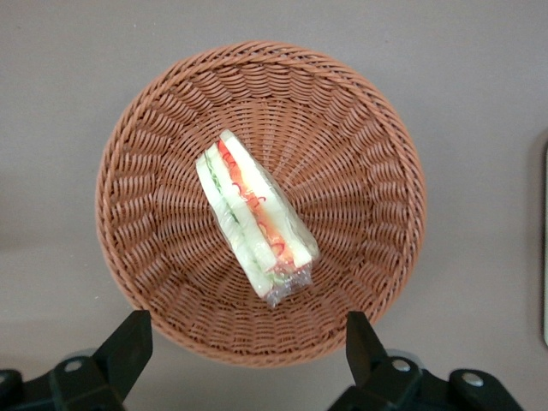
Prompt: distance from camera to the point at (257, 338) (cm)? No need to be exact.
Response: 33 cm

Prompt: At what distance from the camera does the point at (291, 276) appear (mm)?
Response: 230 mm

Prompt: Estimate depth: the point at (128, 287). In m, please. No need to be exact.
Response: 0.31 m

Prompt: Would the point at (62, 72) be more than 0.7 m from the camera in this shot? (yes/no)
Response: no

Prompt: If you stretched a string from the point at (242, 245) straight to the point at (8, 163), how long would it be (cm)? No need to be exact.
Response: 28 cm

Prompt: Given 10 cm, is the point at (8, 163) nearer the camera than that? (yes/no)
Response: no

